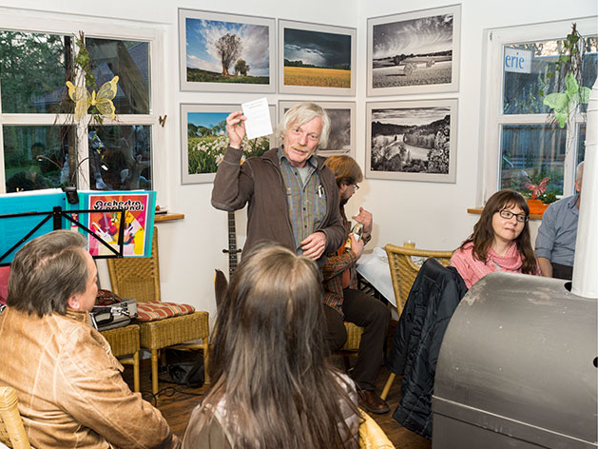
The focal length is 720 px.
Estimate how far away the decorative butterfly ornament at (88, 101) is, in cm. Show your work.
Edges: (65, 85), (117, 85)
Actual size: about 30.1 cm
Size in the image = 117 - 65 = 52 px
Depth = focal length * actual size / size in the image = 720 * 30.1 / 52 = 416.8 cm
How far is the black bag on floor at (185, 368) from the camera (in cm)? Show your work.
Edges: (188, 351), (188, 387)
Actual size: about 21.4 cm
Size in the image = 387 - 351 = 36 px
Depth = focal length * actual size / size in the image = 720 * 21.4 / 36 = 428.0 cm
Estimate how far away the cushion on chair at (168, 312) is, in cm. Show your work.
Edges: (136, 312), (195, 308)
Actual size: about 33.9 cm
Size in the image = sqrt((195 - 136)^2 + (312 - 308)^2) = 59 px
Depth = focal length * actual size / size in the image = 720 * 33.9 / 59 = 413.7 cm
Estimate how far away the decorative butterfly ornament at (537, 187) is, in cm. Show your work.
Edges: (525, 186), (548, 179)
Actual size: about 15.3 cm
Size in the image = sqrt((548 - 525)^2 + (186 - 179)^2) = 24 px
Depth = focal length * actual size / size in the image = 720 * 15.3 / 24 = 459.0 cm
